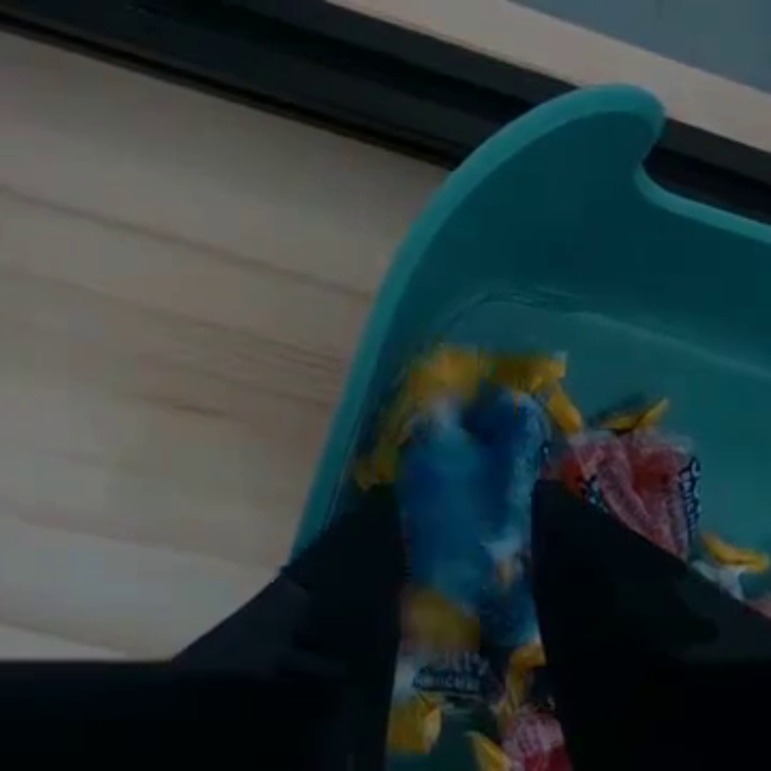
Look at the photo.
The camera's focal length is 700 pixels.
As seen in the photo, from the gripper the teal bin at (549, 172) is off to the right.
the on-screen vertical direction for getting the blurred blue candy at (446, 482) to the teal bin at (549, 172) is up
